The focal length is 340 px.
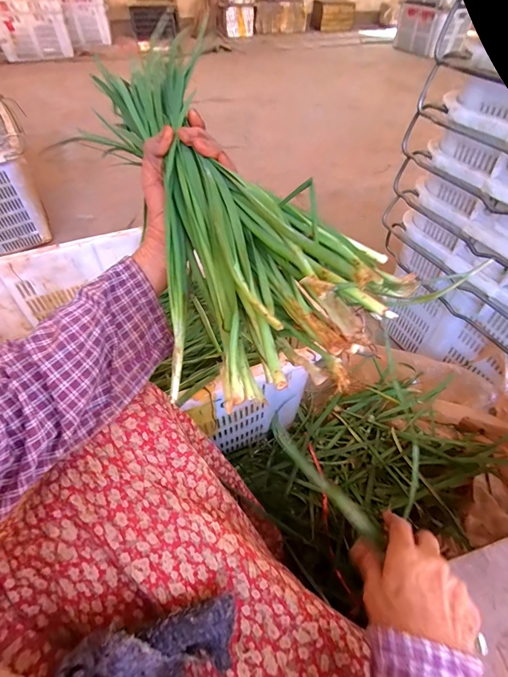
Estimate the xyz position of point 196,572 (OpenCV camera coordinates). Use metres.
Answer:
(-0.052, 0.213, 0.313)

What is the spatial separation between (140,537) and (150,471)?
0.186ft

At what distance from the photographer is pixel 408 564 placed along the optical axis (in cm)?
27.0

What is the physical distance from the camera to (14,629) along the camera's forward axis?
0.994ft

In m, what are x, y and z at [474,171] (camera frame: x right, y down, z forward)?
(0.405, -0.307, 0.633)

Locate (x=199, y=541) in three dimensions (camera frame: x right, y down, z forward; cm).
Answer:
(-5.0, 18.7, 31.7)

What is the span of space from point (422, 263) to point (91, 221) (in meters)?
1.462

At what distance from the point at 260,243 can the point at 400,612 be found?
0.285 meters

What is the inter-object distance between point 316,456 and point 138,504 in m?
0.464

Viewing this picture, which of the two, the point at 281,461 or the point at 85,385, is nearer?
the point at 85,385

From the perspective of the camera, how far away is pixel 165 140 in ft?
1.061

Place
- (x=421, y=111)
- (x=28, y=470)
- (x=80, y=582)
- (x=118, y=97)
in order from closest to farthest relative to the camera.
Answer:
(x=28, y=470), (x=80, y=582), (x=118, y=97), (x=421, y=111)

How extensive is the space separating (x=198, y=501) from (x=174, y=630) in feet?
0.364

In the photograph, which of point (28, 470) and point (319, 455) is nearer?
point (28, 470)

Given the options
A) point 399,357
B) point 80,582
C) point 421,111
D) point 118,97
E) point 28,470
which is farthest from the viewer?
point 399,357

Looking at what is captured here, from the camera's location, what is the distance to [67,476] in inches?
13.07

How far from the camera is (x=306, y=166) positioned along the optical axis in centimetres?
189.3

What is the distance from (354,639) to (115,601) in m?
0.223

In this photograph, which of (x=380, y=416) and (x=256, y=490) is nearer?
(x=256, y=490)

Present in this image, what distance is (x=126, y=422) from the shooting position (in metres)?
0.346

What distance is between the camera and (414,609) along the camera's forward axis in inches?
9.48

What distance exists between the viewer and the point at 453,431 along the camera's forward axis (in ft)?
2.353

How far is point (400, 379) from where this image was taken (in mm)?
831
